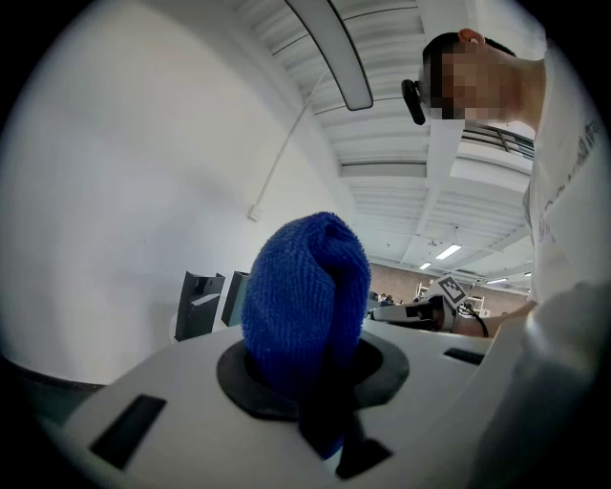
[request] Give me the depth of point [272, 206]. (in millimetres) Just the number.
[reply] 1031
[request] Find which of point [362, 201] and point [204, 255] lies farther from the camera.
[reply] point [362, 201]
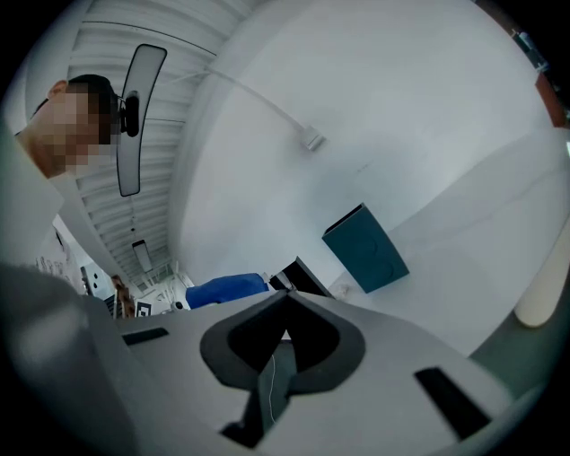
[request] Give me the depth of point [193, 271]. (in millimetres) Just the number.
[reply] 1967
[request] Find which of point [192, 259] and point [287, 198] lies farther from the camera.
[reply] point [192, 259]
